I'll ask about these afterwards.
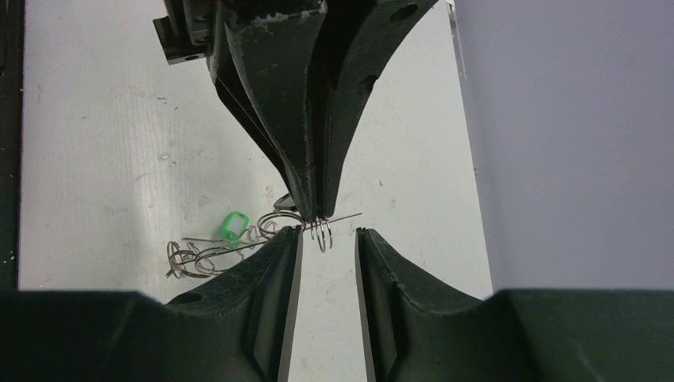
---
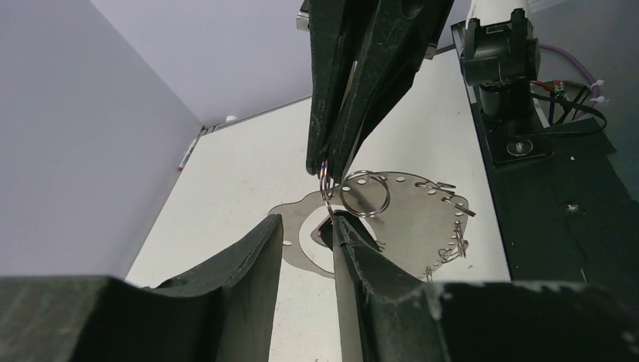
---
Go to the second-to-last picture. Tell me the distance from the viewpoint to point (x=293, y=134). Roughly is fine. 0.12 metres
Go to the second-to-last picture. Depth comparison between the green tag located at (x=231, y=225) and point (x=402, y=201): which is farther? Point (x=402, y=201)
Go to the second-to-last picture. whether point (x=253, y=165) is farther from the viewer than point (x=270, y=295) Yep
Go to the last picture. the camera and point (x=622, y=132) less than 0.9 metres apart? Yep
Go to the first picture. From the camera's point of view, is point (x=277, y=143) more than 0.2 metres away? Nope
